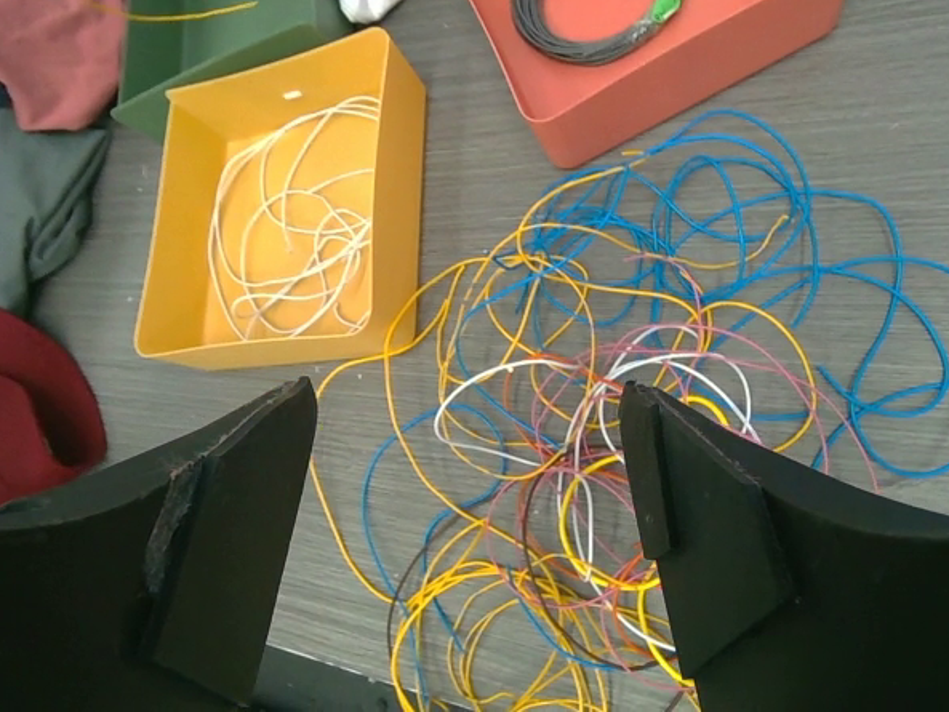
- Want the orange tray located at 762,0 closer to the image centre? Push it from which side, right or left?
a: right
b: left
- a
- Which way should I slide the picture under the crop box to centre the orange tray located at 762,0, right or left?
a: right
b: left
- b
